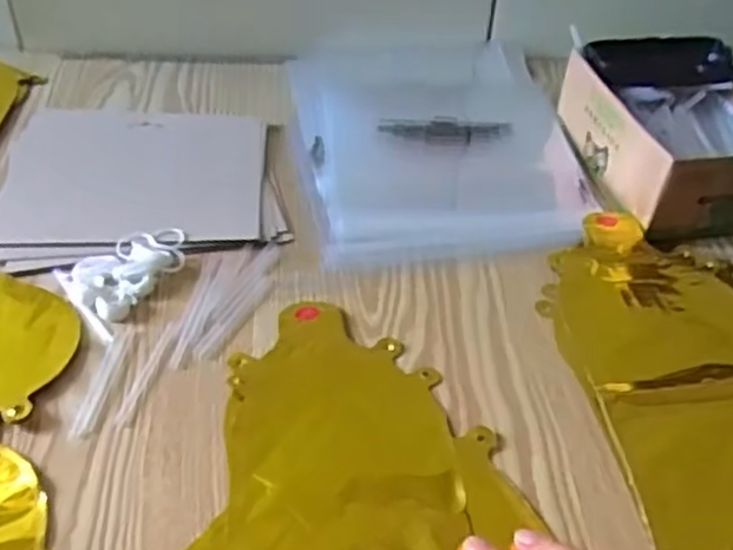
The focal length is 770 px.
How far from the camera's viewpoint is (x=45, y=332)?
18.85 inches

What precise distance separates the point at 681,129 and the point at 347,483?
15.46 inches

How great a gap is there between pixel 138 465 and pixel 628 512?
0.259m

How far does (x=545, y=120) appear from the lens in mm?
716

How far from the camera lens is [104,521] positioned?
387 mm

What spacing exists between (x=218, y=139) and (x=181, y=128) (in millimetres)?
40

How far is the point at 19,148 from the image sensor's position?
63.7cm

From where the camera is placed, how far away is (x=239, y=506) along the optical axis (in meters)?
0.394

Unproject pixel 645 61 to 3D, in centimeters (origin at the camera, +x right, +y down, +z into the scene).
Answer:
(23.2, -17.8, 65.1)

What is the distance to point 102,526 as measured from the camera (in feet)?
1.261

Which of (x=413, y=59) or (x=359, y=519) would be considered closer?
(x=359, y=519)

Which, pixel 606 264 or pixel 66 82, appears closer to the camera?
pixel 606 264

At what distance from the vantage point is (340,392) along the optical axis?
455 mm

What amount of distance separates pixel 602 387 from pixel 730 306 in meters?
0.126

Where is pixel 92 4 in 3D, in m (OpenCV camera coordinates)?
(-0.268, -0.266, 0.751)

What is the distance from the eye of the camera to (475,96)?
749 mm

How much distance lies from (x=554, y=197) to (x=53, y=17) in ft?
1.659

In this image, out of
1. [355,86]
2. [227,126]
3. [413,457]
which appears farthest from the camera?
[355,86]

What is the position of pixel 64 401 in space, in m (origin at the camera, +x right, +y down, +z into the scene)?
(-0.175, 0.073, 0.442)

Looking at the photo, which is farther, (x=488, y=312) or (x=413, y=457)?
(x=488, y=312)

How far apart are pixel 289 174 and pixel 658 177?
0.277 meters

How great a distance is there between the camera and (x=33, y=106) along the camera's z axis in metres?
0.693

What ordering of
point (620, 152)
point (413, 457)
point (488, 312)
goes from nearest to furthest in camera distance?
point (413, 457) → point (488, 312) → point (620, 152)
